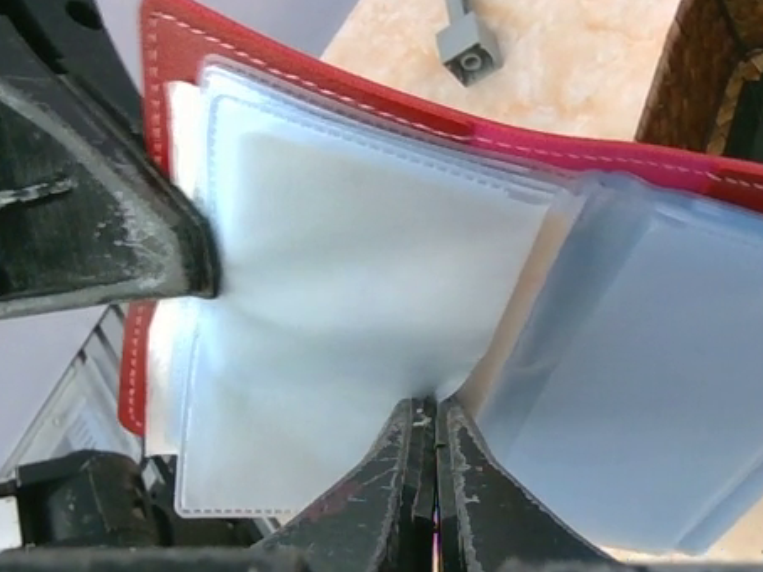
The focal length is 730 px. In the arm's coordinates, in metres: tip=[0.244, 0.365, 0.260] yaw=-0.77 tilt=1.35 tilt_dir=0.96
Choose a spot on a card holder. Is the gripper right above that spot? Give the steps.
Card holder: pixel (721, 327)
Going straight down, the gripper lands at: (728, 540)
Offset right in the image ≈ 0.057 m
Offset up in the image ≈ 0.010 m
Image right, in the arm's axes = (cos(yaw), sin(yaw)) = (cos(-0.77), sin(-0.77)) = (0.718, -0.696)
Image up, in the arm's axes = (-sin(yaw), cos(yaw)) = (0.696, 0.718)
Move = offset right × image right + offset up × image up = 0.057 × (0.718, -0.696) + 0.010 × (0.696, 0.718) = (0.048, -0.032) m
Goal = tip + move = (0.244, 0.365) + (0.048, -0.032) = (0.292, 0.333) m
Length of the move = √(0.048² + (-0.032)²) = 0.058 m
Lined up (within 0.02 m)? 0.058 ≥ 0.02, so no
